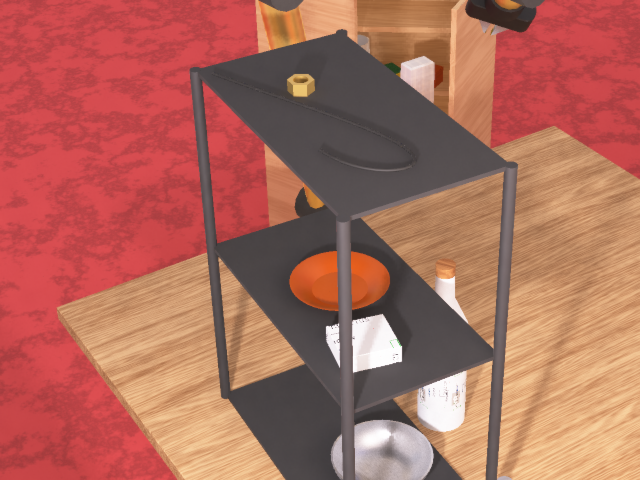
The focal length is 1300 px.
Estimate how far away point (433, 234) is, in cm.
251.7
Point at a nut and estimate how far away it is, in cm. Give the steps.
Position in the image: (300, 85)
Endpoints: (287, 85), (314, 85)
Span in pixels = 314 - 287 = 27 px
Real span ~ 3.6 cm
Distance from the camera = focal length * real span / span in pixels = 1300 * 3.6 / 27 = 173.3 cm
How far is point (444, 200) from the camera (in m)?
2.62
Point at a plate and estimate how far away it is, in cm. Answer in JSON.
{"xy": [322, 280], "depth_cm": 188.5}
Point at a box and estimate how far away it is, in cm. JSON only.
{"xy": [368, 343], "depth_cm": 172.7}
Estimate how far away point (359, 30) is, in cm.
351.3
